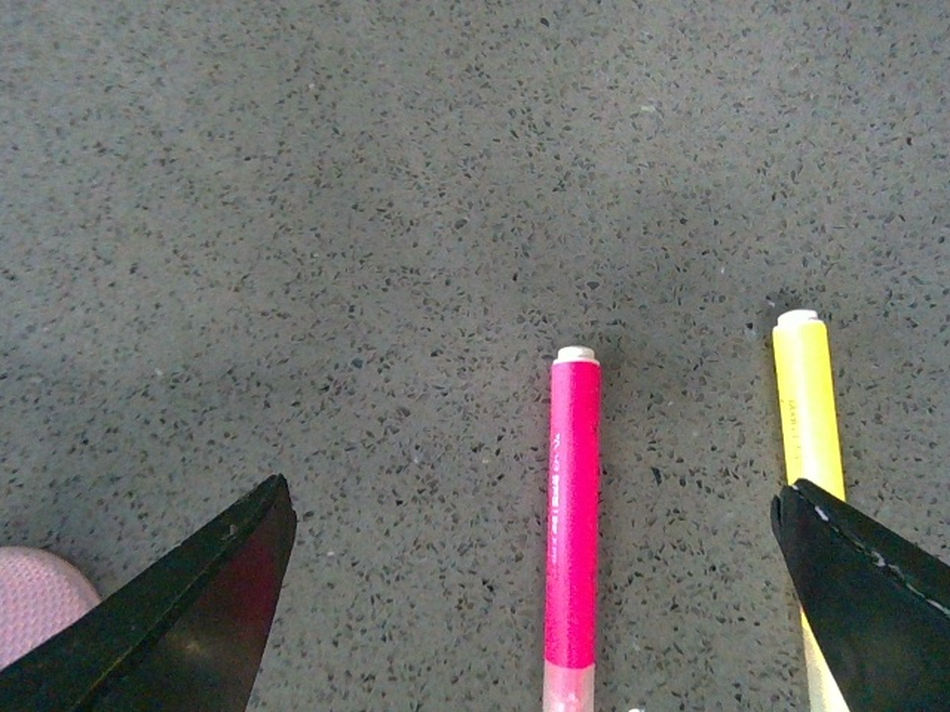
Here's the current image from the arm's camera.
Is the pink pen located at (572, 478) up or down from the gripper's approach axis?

Down.

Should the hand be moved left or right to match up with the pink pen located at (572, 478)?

Right.

